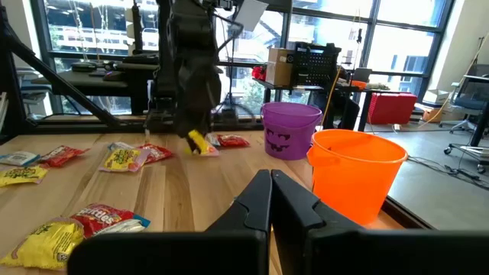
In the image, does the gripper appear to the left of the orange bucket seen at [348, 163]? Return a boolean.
true
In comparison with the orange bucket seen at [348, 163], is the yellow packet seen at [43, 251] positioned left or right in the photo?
left
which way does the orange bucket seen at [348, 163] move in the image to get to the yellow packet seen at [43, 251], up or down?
down
